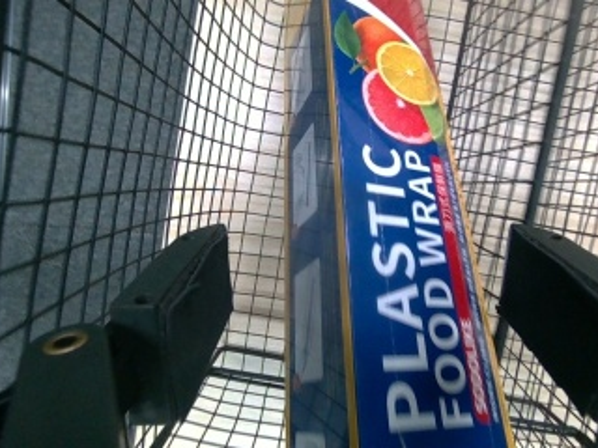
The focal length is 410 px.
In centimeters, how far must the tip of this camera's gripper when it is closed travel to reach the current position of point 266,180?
20.2

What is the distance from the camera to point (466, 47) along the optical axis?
0.281 metres

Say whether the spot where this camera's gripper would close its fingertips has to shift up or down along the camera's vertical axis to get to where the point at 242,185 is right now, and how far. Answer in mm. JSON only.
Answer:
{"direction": "up", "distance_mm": 36}

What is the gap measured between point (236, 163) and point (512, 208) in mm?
210

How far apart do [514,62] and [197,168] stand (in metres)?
0.244

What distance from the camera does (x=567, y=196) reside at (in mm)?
289

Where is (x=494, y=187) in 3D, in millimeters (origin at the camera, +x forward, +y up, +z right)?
(291, 27, 145)

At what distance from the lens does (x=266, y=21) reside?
0.298 metres

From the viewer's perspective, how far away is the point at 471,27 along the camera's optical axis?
0.280m

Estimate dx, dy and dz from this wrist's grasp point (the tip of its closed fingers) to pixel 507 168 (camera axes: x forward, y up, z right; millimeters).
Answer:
(177, 48, 137)

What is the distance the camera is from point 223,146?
307mm

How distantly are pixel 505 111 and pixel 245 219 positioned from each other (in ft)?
0.681

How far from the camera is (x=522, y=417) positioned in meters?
0.304

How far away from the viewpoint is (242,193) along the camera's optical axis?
0.308m

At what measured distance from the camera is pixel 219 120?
0.305 metres

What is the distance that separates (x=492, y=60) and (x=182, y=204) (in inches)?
9.89

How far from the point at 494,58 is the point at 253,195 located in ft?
0.660

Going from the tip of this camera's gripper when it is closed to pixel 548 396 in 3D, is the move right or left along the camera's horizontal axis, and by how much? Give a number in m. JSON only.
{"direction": "right", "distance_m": 0.176}

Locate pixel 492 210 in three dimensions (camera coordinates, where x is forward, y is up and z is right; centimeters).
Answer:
(29.3, 1.1, 14.5)

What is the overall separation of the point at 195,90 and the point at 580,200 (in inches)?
11.74

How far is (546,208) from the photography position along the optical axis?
0.957 feet

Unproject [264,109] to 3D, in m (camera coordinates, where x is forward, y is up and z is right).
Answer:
(0.302, 0.085, -0.025)
